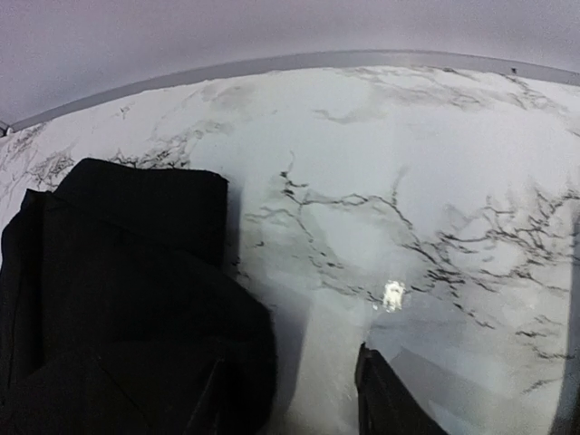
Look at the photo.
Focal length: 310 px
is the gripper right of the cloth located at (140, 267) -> yes
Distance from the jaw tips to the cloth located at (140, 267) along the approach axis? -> 4.9 centimetres
